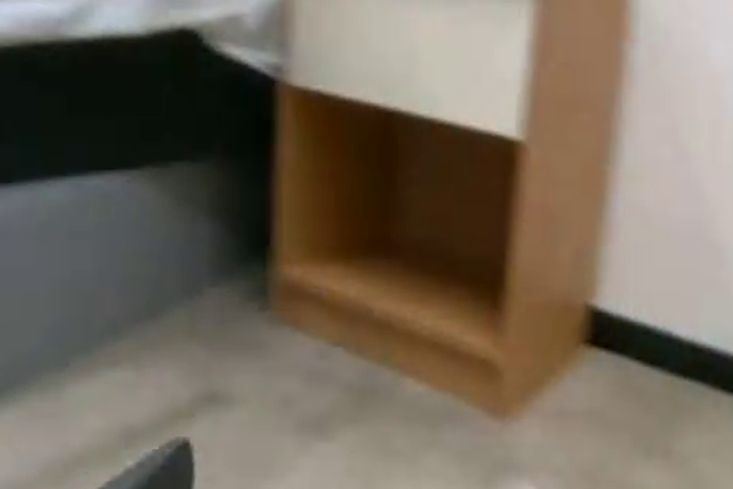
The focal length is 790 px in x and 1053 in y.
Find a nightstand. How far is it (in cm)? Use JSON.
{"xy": [445, 154], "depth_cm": 132.2}
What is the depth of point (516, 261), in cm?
97.4
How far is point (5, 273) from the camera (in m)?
0.873
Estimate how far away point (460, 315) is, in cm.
111.2
